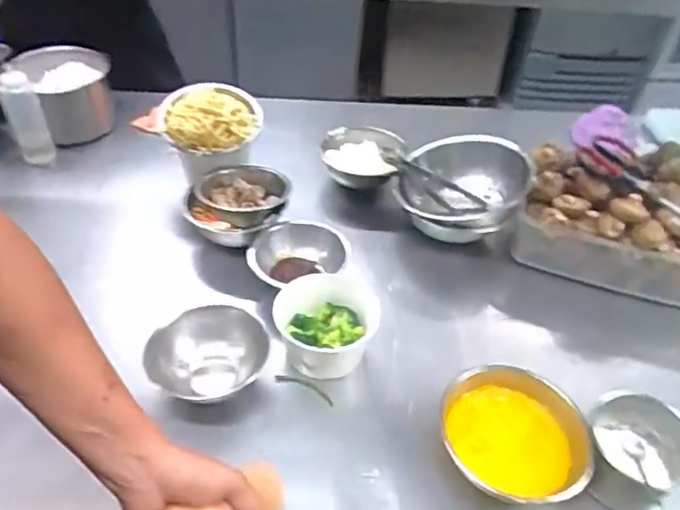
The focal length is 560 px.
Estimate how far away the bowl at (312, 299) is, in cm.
79.4
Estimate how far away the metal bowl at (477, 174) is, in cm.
97.4
